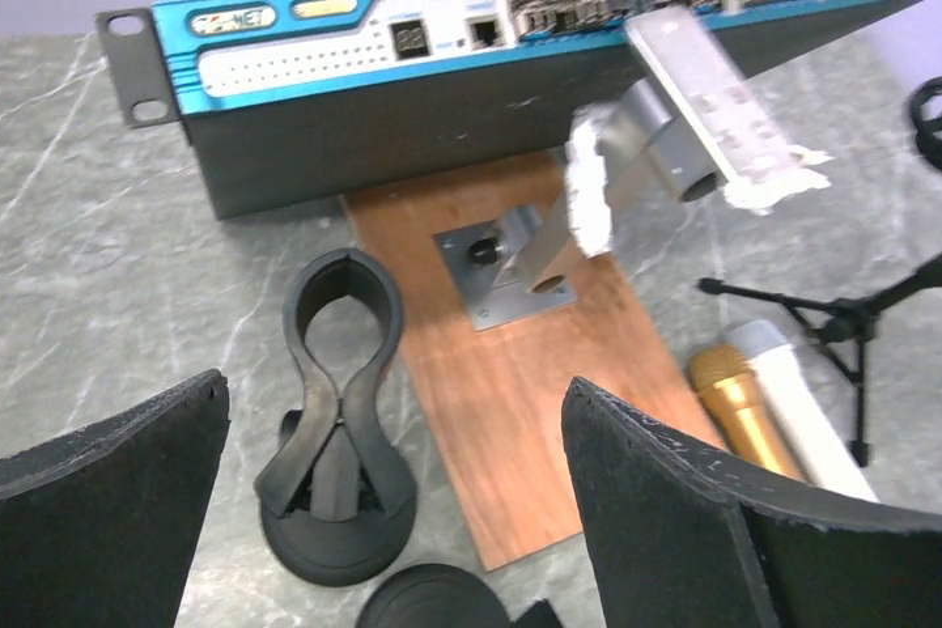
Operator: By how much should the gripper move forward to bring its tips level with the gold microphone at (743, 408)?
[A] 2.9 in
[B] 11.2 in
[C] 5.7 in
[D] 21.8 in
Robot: C
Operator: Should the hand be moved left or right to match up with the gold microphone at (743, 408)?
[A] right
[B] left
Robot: A
